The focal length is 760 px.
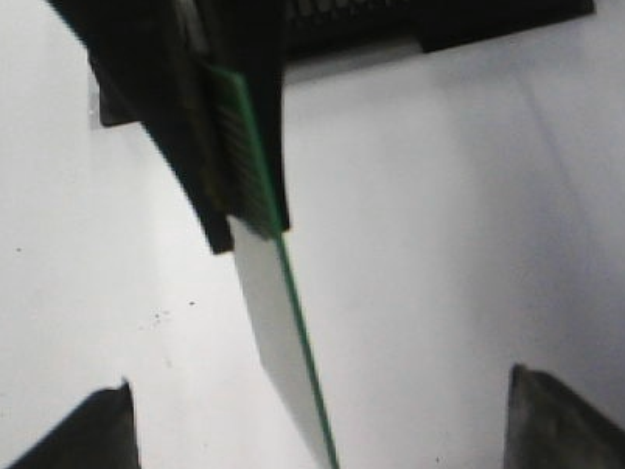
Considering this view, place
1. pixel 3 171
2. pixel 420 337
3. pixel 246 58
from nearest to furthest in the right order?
pixel 246 58 → pixel 420 337 → pixel 3 171

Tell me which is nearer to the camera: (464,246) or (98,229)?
(464,246)

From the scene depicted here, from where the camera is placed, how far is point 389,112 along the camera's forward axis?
390 mm

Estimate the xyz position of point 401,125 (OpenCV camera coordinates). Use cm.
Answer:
(4.5, -5.5, 38.6)

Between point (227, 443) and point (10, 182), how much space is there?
185 mm

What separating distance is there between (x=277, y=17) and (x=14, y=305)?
0.905 ft

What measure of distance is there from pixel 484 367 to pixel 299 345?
0.192 metres

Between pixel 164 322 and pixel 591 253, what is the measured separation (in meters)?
0.193

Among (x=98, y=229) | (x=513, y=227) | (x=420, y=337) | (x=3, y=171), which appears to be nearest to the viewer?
(x=420, y=337)

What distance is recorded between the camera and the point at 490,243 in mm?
348

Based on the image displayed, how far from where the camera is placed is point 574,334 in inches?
12.68

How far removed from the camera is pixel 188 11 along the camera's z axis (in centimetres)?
14.0

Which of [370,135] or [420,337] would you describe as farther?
[370,135]

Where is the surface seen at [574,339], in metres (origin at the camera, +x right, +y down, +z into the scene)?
(0.109, 0.044, 0.321)

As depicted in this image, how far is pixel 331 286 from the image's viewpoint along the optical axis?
0.346 meters

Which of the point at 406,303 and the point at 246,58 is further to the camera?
the point at 406,303

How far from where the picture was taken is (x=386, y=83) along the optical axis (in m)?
0.400

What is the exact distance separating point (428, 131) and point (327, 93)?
5.8cm

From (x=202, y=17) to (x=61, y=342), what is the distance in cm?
24.7

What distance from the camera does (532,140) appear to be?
0.372 metres

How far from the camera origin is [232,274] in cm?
35.5

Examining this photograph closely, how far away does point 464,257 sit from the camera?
1.135ft

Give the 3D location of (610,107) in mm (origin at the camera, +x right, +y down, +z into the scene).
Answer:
(145, -62, 376)
